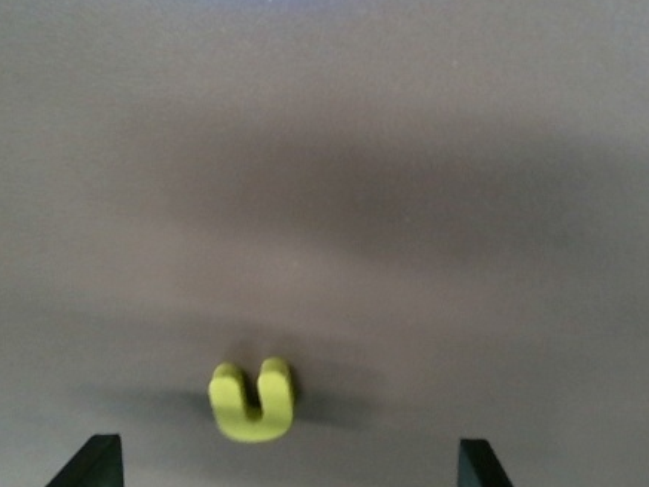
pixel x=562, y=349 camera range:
17.2 centimeters
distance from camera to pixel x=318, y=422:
18.1 centimeters
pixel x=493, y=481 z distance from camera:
12.3 centimeters
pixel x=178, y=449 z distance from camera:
18.4 centimeters
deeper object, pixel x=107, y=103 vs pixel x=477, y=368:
Pixel x=477, y=368
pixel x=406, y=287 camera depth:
16.4 centimeters
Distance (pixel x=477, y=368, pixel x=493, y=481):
5.3 centimeters
